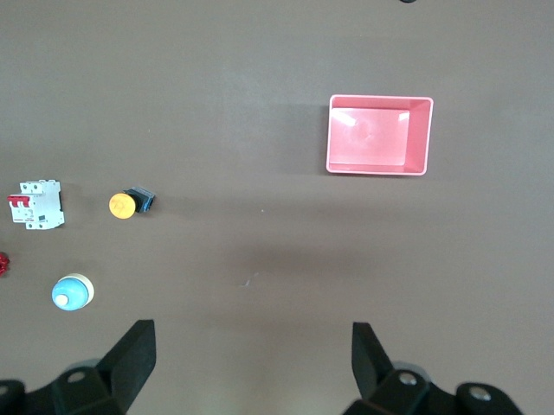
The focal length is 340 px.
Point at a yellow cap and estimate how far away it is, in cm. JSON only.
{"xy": [122, 203], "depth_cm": 49.9}
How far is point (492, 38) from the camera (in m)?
0.508
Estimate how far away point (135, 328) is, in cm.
13.9
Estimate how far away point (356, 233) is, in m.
0.574
